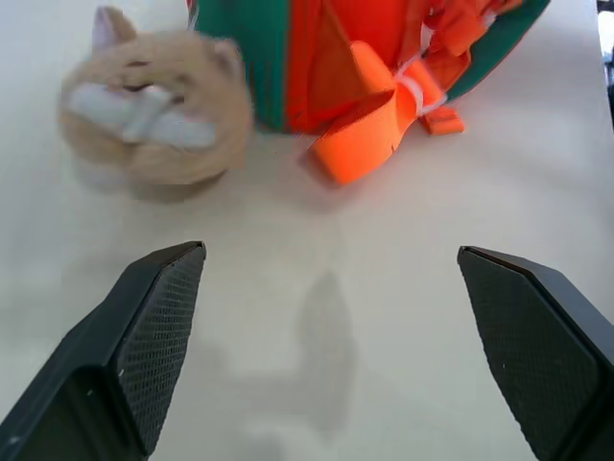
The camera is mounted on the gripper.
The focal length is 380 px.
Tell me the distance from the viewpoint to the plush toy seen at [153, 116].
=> 6.6 inches
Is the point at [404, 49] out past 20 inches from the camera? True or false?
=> false
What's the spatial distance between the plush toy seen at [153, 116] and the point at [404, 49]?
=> 6.0 inches
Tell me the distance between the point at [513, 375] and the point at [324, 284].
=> 5.2 inches
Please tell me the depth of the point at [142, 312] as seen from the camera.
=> 2.6 inches
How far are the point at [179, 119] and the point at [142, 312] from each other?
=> 5.0 inches
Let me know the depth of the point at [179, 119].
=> 6.7 inches
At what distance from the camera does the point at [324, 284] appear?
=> 8.0 inches
